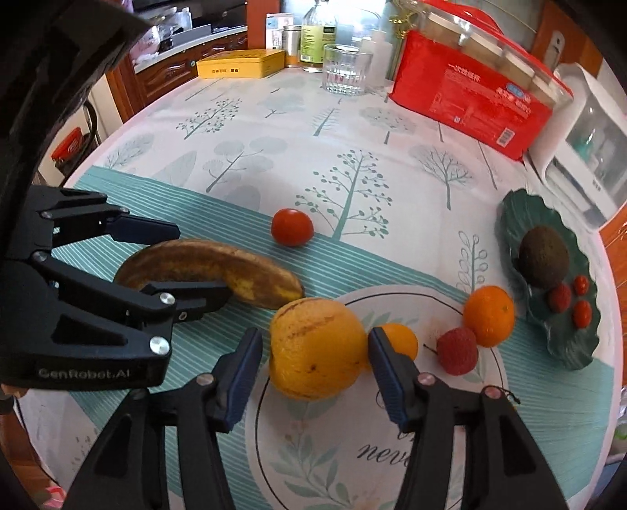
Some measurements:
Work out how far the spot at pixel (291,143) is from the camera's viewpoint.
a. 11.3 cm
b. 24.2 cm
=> b
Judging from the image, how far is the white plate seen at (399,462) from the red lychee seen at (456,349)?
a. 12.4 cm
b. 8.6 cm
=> b
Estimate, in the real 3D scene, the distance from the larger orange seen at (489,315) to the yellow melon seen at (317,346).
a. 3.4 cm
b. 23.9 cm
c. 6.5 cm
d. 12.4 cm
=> d
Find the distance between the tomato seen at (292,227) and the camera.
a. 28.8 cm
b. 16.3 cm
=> b
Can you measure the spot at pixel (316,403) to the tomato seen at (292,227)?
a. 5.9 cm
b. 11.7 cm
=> b
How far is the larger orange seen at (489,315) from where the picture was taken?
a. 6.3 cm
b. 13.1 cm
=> b
